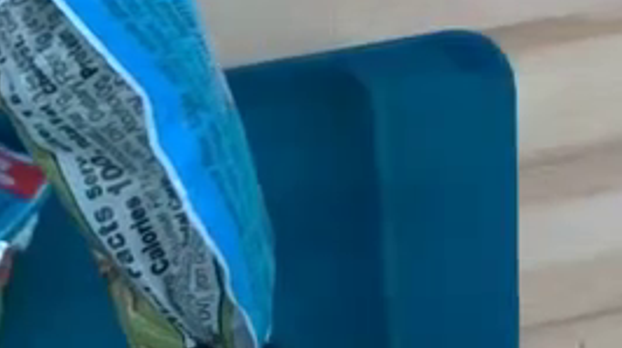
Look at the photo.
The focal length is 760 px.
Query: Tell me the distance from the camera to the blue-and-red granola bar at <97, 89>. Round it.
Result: 0.09 m
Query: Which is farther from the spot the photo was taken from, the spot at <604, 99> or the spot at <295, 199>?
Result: the spot at <604, 99>
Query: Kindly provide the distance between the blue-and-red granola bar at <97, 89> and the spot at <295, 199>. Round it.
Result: 0.20 m
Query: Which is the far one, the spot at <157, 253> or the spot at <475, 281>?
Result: the spot at <475, 281>
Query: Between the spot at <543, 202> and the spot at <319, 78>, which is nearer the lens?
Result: the spot at <319, 78>
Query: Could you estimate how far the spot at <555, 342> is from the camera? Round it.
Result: 0.35 m
